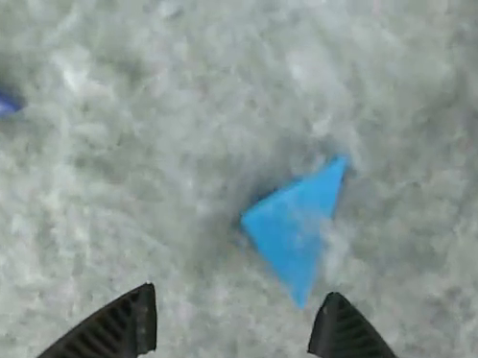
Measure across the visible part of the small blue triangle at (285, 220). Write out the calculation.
Actual size ~ 2.4 cm
Opposite edges: (247, 209), (320, 231)
Size in the image = sqrt((320 - 247)**2 + (231 - 209)**2) = 76 px
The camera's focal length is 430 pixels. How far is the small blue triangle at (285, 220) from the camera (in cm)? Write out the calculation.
Distance from the camera = focal length * actual size / size in the image = 430 * 2.4 / 76 = 13.6 cm
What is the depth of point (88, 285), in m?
0.145
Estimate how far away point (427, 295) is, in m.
0.146
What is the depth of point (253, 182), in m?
0.131
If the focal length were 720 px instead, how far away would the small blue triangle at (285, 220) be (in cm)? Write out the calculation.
Distance from the camera = focal length * actual size / size in the image = 720 * 2.4 / 76 = 22.7 cm
